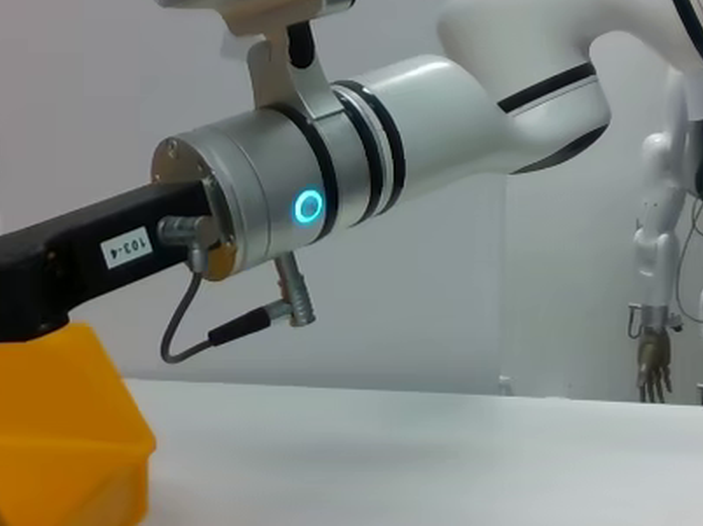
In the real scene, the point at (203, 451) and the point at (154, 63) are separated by 0.31 m, point to point.
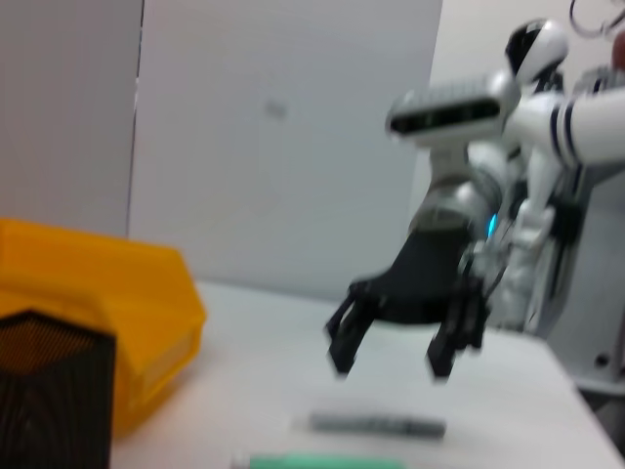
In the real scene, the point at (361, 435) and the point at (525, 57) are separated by 1.90 m, point to point.
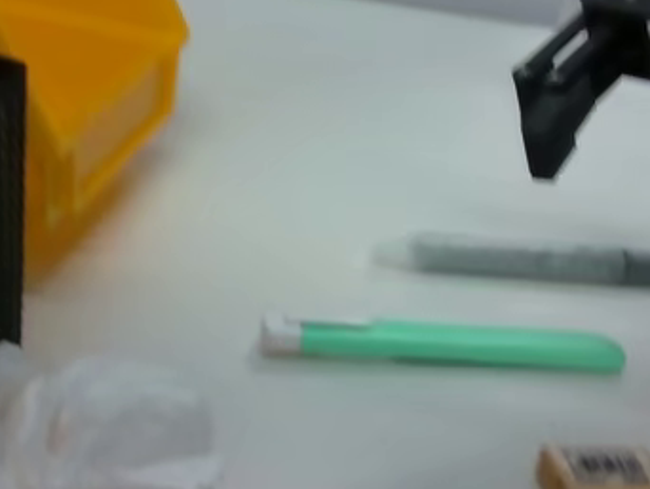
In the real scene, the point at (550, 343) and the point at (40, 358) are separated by 0.17 m, point to point.
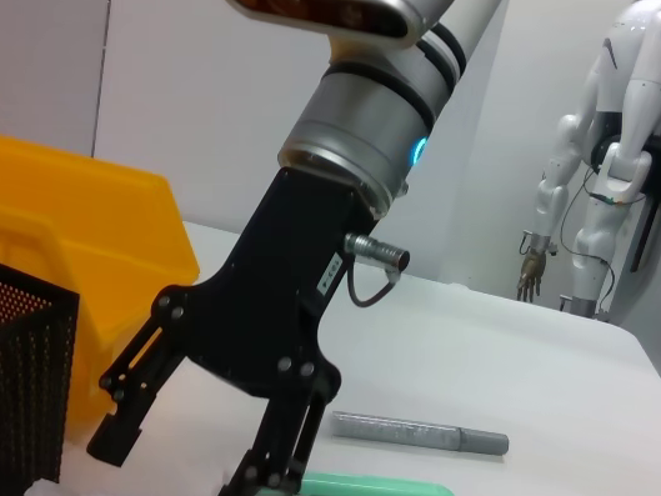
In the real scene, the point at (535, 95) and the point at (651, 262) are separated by 0.74 m, point to point.
